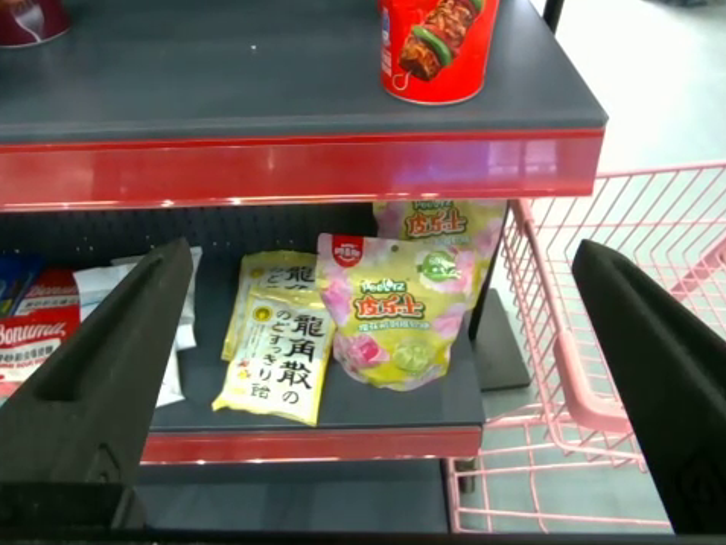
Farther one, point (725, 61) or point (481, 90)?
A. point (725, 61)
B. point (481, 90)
A.
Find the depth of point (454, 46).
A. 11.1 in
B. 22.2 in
A.
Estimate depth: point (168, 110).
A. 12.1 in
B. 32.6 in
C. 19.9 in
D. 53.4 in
A.
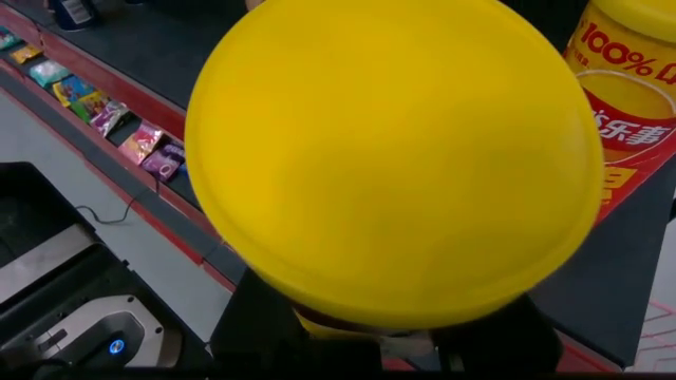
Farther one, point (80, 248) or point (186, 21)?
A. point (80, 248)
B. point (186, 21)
B.
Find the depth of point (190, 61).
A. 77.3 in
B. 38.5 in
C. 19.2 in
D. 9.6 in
C.
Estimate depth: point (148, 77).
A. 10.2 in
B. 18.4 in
B.
